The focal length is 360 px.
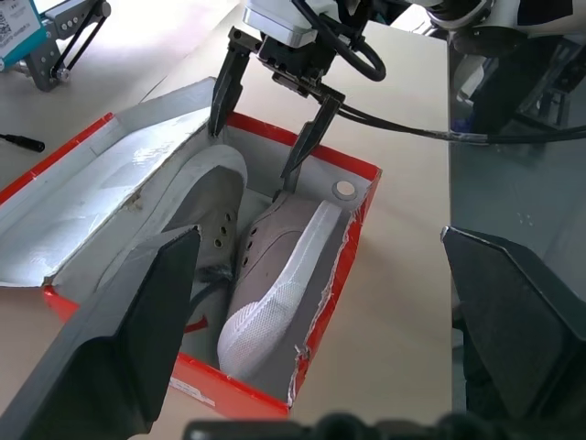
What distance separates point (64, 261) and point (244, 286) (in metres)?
0.11

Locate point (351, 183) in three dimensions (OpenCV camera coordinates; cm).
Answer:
(4.8, -3.1, 30.1)

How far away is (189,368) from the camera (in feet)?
0.64

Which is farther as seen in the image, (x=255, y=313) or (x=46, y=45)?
(x=46, y=45)

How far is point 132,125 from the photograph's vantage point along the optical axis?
0.32 meters

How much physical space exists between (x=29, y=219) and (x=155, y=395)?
232 mm

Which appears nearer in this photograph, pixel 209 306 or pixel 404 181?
pixel 209 306

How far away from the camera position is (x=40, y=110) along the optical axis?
383 mm

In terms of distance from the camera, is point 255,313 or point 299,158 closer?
point 255,313

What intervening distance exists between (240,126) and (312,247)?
0.13 metres

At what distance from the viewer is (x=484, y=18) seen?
316mm

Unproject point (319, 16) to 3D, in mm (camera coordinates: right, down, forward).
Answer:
(16, -125, 219)

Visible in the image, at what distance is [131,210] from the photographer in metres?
0.23

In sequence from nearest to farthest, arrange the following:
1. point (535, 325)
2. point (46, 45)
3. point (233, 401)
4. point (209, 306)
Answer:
point (535, 325), point (233, 401), point (209, 306), point (46, 45)

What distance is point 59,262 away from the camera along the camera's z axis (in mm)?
201

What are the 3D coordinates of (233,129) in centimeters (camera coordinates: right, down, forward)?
(-5.2, -7.9, 31.1)

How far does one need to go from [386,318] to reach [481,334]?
0.729 feet

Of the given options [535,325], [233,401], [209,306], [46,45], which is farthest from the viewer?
[46,45]

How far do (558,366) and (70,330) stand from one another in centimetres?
8.4

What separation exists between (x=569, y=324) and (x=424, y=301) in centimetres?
26.2

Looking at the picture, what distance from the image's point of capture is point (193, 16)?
0.56 m

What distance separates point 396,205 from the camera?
37.4 cm

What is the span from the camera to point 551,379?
0.209 feet
